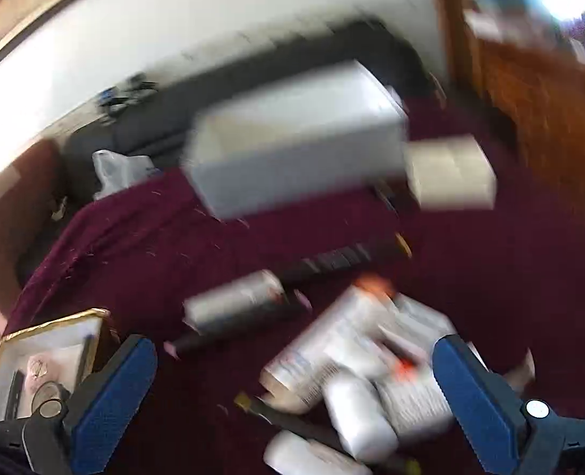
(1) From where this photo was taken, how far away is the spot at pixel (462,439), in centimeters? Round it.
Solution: 17 cm
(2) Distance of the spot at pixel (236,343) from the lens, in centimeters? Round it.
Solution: 29 cm
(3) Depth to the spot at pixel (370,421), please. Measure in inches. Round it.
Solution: 7 in
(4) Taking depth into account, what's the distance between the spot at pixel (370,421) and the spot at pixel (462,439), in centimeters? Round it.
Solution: 7 cm
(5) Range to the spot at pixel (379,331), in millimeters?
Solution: 243 mm
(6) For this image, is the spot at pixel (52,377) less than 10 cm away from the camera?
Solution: no
